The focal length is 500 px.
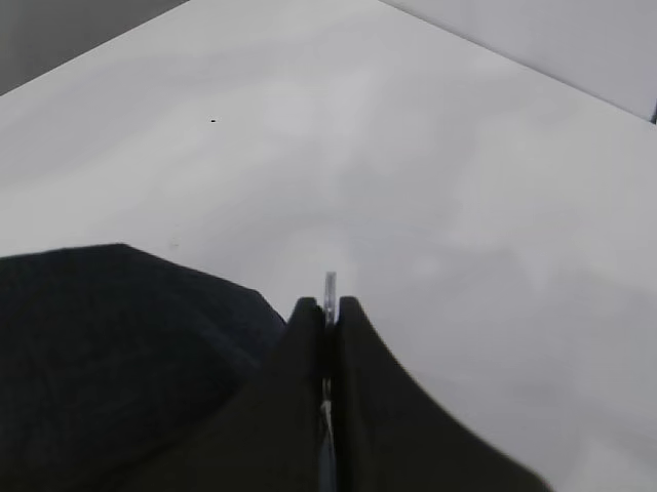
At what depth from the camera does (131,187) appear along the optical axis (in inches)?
16.85

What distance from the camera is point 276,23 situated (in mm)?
554

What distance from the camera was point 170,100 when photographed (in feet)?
1.640

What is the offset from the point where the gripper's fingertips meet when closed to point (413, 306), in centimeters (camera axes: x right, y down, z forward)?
(5.1, 2.3, 18.6)

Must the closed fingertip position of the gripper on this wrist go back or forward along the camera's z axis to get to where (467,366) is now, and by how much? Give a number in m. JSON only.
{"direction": "forward", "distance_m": 0.154}

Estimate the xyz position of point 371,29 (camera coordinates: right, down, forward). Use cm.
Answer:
(4.0, -19.7, 50.3)

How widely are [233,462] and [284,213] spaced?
31.8 cm

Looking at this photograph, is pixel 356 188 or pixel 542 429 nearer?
pixel 542 429

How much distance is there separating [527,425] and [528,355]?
0.124ft

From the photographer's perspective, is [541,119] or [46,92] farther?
[46,92]

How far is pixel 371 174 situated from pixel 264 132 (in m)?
0.111

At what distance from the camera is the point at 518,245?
314 millimetres

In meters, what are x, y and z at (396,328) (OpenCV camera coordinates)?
(0.039, 0.061, 0.301)

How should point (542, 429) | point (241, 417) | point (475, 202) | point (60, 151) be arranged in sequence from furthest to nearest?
point (60, 151) > point (475, 202) > point (542, 429) > point (241, 417)

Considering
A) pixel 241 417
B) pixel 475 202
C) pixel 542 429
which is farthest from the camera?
pixel 475 202

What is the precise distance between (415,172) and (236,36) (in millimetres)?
298

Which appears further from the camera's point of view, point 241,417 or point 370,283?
point 370,283

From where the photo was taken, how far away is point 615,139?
1.142ft

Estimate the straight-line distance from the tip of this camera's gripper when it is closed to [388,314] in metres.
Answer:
0.193

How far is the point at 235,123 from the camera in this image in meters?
0.454

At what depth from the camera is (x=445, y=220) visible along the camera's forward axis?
1.115 ft

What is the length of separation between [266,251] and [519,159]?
7.51 inches

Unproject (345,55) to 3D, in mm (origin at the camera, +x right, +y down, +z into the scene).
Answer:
(14, -165, 485)

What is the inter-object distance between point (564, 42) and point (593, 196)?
0.120 metres

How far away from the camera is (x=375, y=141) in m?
0.404

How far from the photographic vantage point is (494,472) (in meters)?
0.059

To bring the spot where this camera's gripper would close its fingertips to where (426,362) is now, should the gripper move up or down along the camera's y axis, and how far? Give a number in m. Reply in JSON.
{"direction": "down", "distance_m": 0.050}
